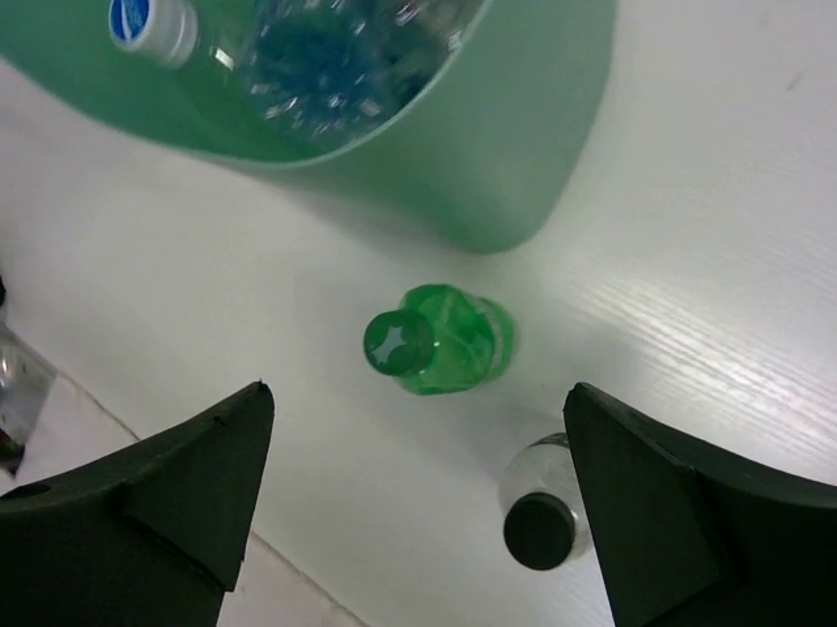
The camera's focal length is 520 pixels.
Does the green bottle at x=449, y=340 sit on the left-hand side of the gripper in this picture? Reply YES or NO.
NO

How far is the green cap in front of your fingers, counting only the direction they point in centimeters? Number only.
6.2

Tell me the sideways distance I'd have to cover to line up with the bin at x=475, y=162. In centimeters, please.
right: 2.0

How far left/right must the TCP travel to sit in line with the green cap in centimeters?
left: 0.9

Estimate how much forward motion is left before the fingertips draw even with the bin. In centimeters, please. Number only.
8.1

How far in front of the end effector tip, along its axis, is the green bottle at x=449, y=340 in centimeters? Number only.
7.7

